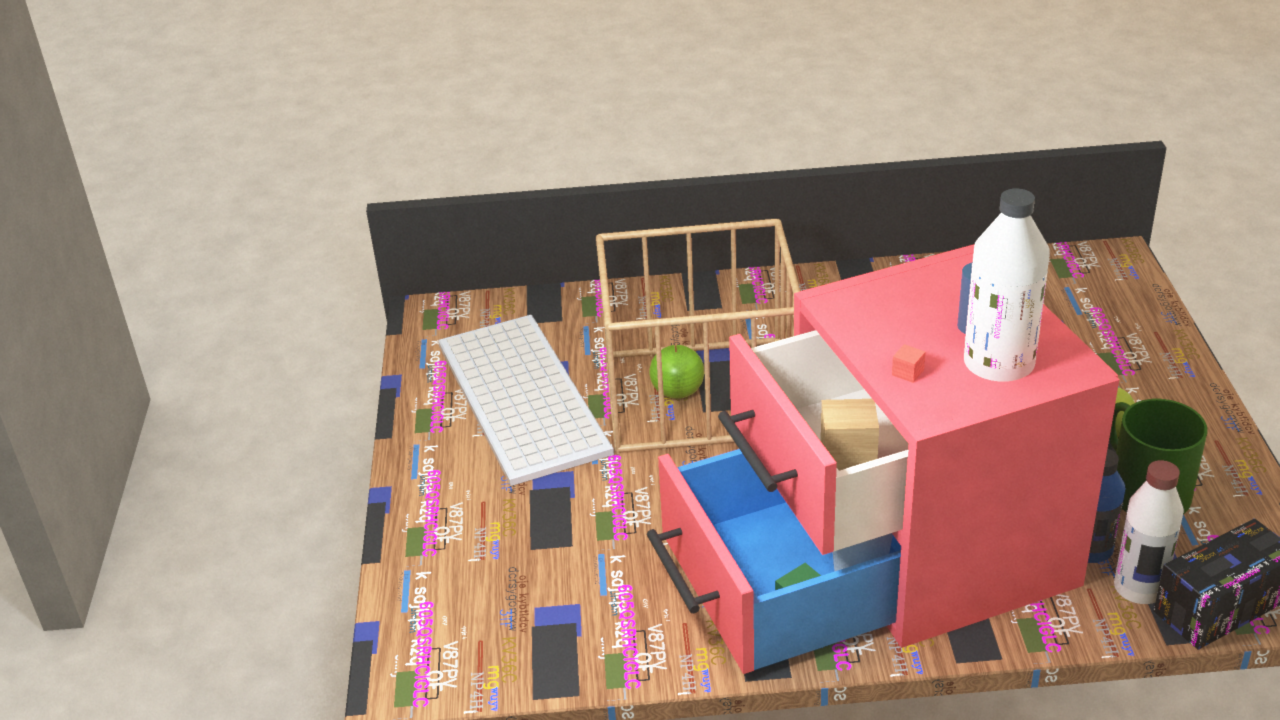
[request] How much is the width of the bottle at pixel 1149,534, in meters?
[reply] 0.05 metres.
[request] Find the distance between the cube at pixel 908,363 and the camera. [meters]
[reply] 1.48 metres.
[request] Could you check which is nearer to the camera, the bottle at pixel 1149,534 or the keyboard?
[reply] The bottle.
